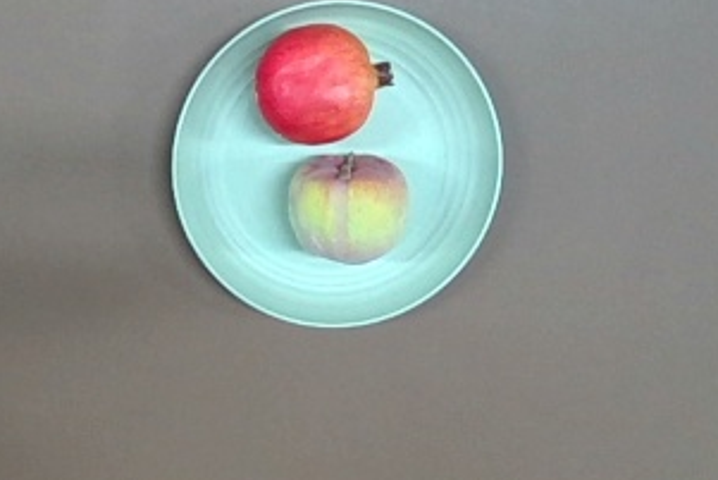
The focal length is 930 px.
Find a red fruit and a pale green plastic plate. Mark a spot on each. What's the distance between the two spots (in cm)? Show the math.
Red fruit: pixel (318, 77), depth: about 55.6 cm
Pale green plastic plate: pixel (430, 122), depth: about 63.5 cm
Offset across the image: about 8.5 cm
Depth offset = 63.5 - 55.6 = 7.9 cm
Distance = sqrt(offset across the image^2 + depth offset^2) = sqrt(8.5^2 + 7.9^2) = 11.6 cm
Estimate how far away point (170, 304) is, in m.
0.66
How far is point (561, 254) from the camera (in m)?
0.66
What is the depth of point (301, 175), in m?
0.60
